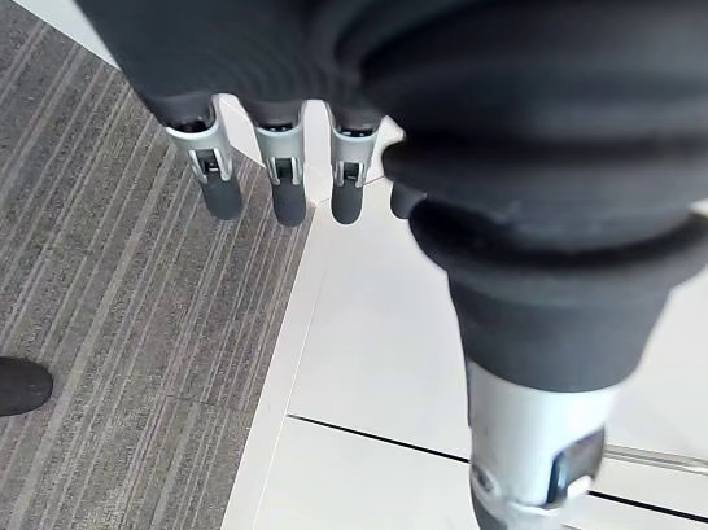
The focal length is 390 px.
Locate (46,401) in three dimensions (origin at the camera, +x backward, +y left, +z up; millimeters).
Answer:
(-495, 366, -163)

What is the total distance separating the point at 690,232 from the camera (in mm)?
49

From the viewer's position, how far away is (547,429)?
0.063 m

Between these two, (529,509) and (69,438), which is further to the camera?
(69,438)

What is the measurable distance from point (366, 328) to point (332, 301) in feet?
0.355

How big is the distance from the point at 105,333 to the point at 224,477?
10.98 inches

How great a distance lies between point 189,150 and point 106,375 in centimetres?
51.2

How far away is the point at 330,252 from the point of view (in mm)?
735

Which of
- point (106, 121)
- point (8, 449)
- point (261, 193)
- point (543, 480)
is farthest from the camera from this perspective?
point (261, 193)

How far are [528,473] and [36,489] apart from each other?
61.3 centimetres

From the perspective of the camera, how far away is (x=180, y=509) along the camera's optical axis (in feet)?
1.875

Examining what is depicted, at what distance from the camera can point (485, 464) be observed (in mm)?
76

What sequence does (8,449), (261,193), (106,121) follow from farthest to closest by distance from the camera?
1. (261,193)
2. (106,121)
3. (8,449)

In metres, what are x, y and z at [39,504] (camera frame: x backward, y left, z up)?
(-0.478, 0.365, -0.280)

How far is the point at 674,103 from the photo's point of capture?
0.038 meters

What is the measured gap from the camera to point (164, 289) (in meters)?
0.601

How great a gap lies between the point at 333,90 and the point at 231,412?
657mm

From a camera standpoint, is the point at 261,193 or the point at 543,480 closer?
the point at 543,480

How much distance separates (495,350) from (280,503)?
63.6 cm

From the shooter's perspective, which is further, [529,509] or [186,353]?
[186,353]

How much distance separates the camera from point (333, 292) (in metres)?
0.679

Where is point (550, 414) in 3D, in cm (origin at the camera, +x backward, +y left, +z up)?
(-6.1, -3.2, -2.4)

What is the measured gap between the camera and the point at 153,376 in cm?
57.2
